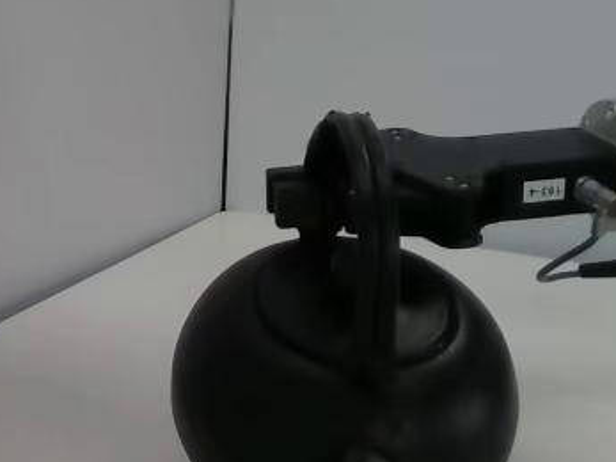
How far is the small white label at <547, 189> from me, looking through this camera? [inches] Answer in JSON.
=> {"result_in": 17.5}
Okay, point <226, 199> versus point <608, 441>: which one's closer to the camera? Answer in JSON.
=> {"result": "point <608, 441>"}
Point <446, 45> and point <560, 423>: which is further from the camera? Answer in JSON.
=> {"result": "point <446, 45>"}
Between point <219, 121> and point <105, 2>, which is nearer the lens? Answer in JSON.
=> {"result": "point <105, 2>"}
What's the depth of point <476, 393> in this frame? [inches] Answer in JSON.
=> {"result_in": 15.3}
